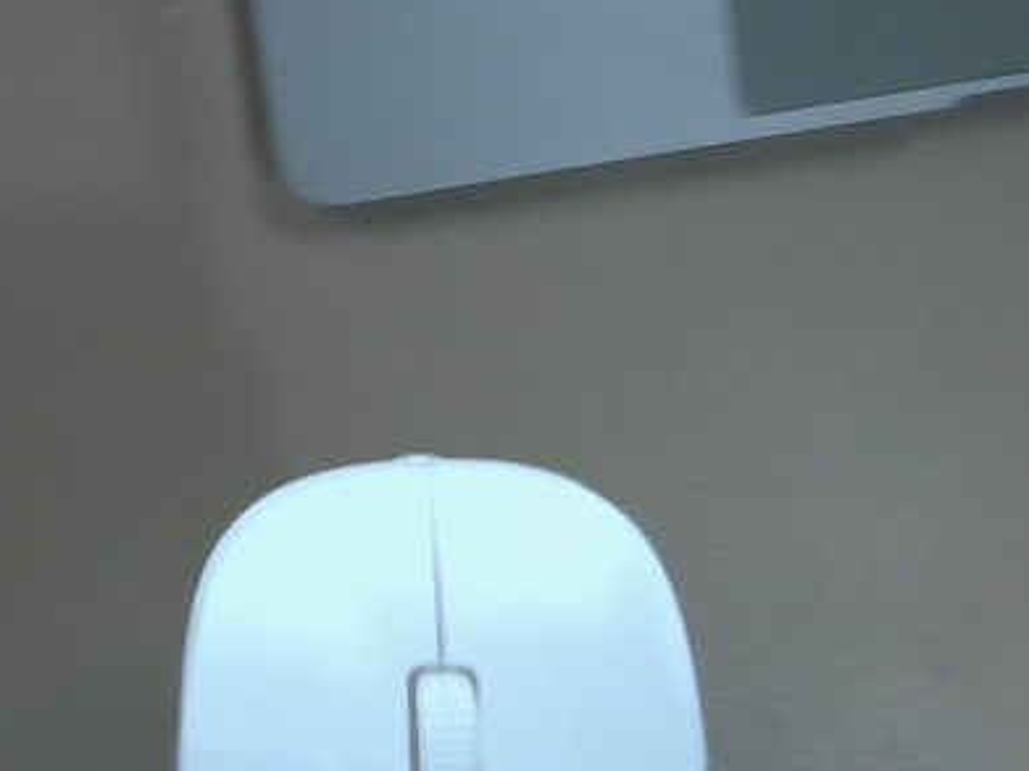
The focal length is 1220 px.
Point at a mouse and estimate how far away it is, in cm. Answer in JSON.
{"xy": [440, 667], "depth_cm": 12.9}
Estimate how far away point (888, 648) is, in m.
0.25
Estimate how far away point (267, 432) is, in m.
0.24
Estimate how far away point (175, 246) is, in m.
0.24
